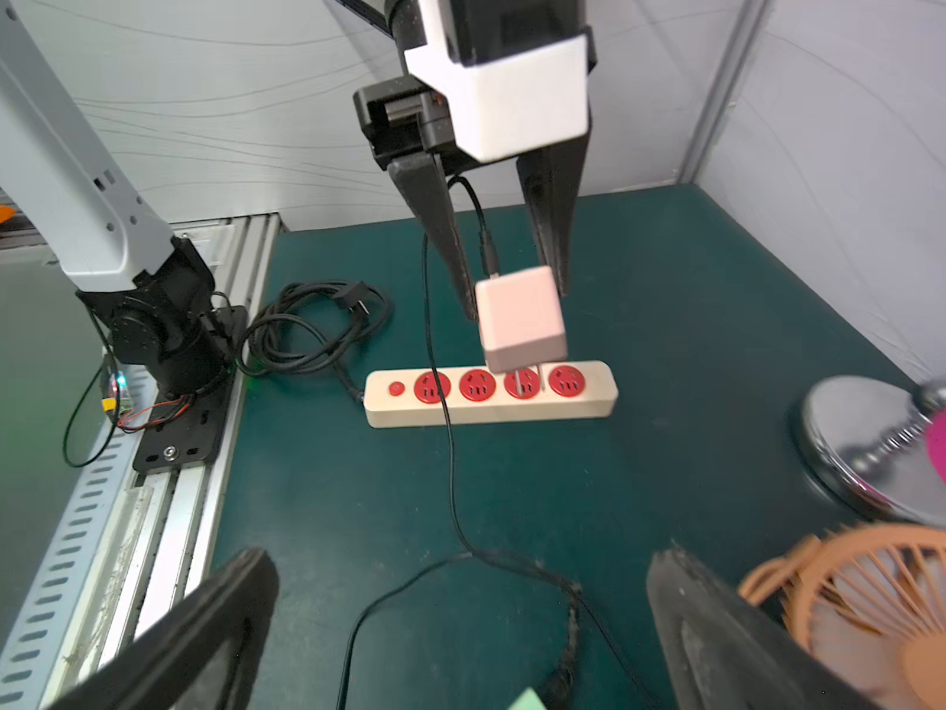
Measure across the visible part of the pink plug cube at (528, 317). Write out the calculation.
Actual size ≈ 3.7 cm
Edge pixels: (479, 328), (560, 311)
Size in the image = sqrt((560 - 479)^2 + (328 - 311)^2) = 83 px
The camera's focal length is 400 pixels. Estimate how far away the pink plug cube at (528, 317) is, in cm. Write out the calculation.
Distance = focal length * actual size / size in the image = 400 * 3.7 / 83 = 17.8 cm
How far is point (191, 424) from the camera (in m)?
0.395
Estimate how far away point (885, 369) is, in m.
0.478
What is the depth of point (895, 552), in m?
0.231
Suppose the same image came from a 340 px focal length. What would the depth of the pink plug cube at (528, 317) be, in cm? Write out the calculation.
Distance = focal length * actual size / size in the image = 340 * 3.7 / 83 = 15.2 cm
